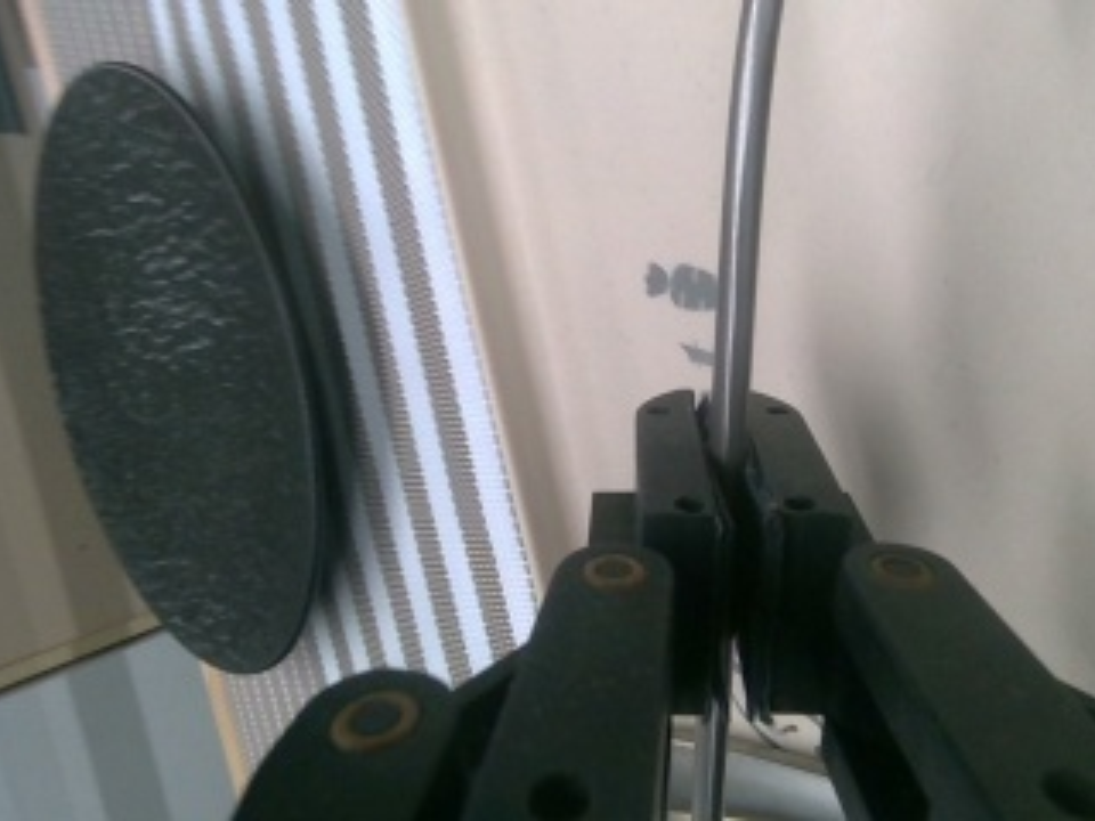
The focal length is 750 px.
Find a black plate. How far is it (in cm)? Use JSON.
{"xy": [172, 333], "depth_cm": 27.0}
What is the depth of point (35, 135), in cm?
115.2
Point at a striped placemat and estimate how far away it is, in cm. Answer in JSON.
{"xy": [292, 70], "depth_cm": 20.7}
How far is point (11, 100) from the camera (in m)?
1.137
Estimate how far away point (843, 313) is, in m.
0.123
